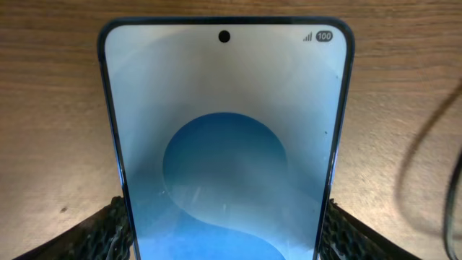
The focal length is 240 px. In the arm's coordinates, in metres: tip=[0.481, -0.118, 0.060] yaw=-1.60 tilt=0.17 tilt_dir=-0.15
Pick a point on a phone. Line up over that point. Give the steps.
Phone: pixel (227, 85)
Going straight down, the gripper lands at: (228, 213)
Offset right in the picture ≈ -0.002 m
Offset up in the picture ≈ 0.052 m
Picture right, in the arm's axes = (cos(yaw), sin(yaw)) = (cos(-1.60), sin(-1.60)) = (-0.029, -1.000)
Picture up, in the arm's axes = (-sin(yaw), cos(yaw)) = (1.000, -0.029)
Move = offset right × picture right + offset up × picture up = -0.002 × (-0.029, -1.000) + 0.052 × (1.000, -0.029) = (0.052, 0.000) m
New position = tip + move = (0.481, -0.118) + (0.052, 0.000) = (0.533, -0.118) m
Length of the move = √(0.052² + 0.000²) = 0.052 m
Lined up before moving (within 0.02 m)? 0.052 ≥ 0.02, so no
